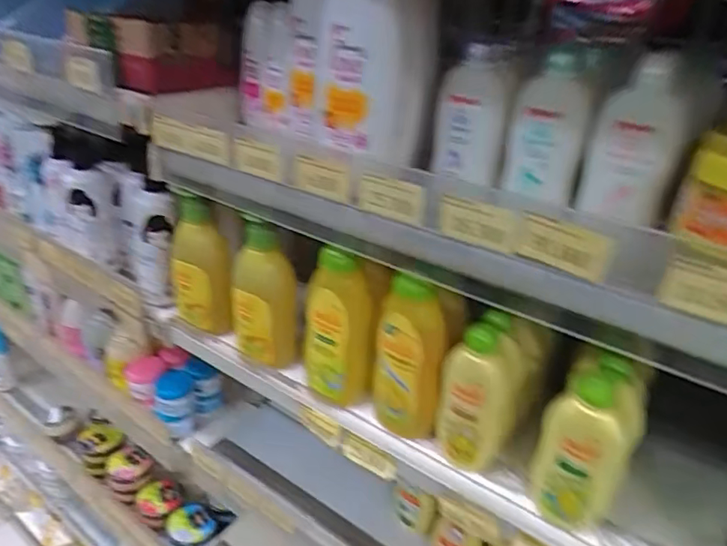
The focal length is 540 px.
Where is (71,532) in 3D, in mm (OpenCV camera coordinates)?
(-659, 586, 1212)

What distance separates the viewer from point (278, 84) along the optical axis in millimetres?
509

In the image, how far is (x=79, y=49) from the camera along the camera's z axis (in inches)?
20.70

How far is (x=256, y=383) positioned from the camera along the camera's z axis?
0.549 meters

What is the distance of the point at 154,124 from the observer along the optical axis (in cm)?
53.0

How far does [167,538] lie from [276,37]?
76.3 cm

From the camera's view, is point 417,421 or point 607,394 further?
point 417,421

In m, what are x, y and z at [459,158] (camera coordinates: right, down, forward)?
(0.076, -0.090, 0.423)

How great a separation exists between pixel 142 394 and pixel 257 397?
6.36 inches

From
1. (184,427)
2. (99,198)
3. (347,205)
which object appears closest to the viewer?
(347,205)

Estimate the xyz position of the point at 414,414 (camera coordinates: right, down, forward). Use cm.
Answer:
(4.4, 12.4, 47.0)

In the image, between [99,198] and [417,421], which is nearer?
[417,421]

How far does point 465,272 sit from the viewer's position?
37.0 cm

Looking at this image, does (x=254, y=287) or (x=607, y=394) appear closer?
(x=607, y=394)

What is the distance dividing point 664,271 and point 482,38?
0.213 meters

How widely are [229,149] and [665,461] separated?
482 mm

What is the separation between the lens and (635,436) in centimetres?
38.6

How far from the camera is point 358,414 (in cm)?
49.2

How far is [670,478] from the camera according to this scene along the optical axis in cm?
47.3

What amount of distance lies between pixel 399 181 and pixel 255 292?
206 mm

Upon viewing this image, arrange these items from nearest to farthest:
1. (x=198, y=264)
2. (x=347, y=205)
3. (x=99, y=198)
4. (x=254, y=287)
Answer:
(x=347, y=205), (x=254, y=287), (x=198, y=264), (x=99, y=198)

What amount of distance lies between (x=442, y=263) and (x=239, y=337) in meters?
0.252

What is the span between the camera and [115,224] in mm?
711
